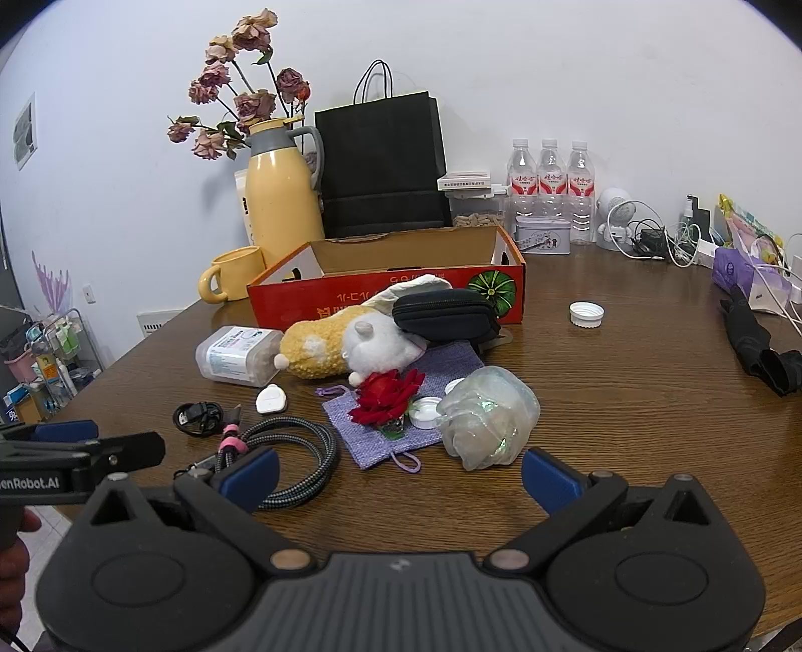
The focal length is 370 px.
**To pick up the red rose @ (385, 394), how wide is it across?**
3.7 cm

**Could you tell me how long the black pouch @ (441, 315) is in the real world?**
7.8 cm

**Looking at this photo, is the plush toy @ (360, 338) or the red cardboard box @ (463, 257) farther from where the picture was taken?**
the red cardboard box

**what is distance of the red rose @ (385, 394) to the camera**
25.8 cm

